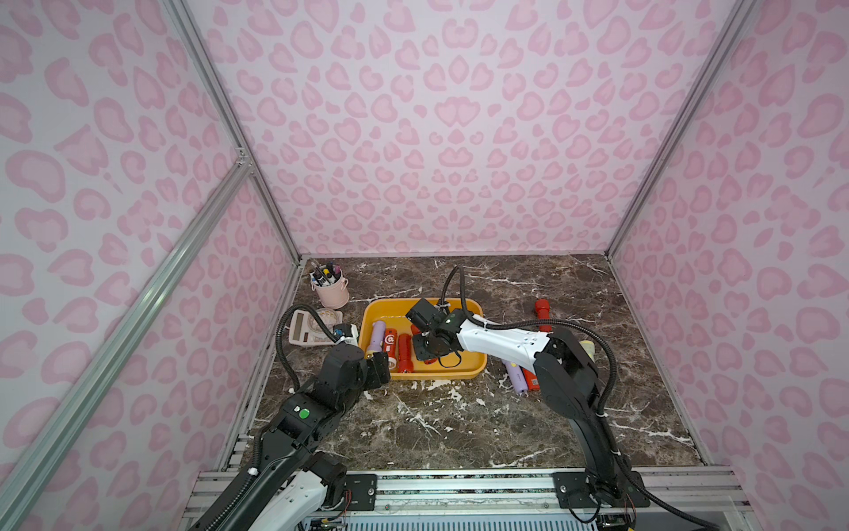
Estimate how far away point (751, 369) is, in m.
0.730
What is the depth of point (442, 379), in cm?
92.1
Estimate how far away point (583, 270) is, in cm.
118.7
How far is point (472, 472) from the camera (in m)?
0.783
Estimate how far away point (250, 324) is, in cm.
100.7
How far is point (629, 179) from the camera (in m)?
1.037
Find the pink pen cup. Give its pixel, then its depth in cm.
(334, 296), 107.1 cm
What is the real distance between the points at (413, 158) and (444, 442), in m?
0.788
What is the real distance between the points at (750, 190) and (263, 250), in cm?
130.2
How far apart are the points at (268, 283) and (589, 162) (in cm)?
109.1
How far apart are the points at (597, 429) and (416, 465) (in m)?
0.431
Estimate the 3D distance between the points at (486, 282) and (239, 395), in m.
0.832
